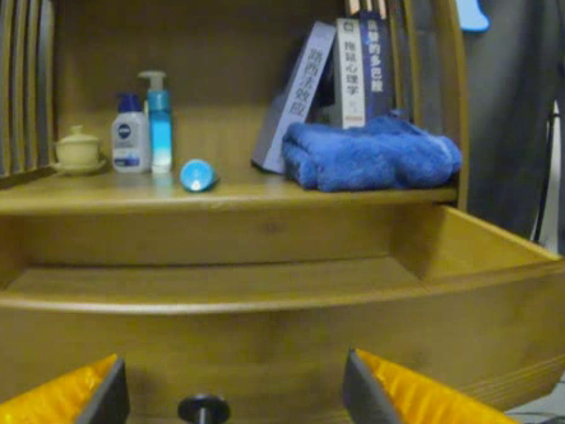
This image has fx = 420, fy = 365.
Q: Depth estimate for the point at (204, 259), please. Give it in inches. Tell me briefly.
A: 19.9 inches.
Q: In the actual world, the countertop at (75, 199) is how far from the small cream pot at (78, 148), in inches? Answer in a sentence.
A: My estimate is 9.6 inches.
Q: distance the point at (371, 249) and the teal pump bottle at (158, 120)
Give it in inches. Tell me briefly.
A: ~15.2 inches
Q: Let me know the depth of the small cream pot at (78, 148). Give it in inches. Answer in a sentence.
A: The small cream pot at (78, 148) sits about 22.4 inches away.
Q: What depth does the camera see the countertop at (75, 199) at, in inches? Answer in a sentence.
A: The countertop at (75, 199) sits about 14.7 inches away.
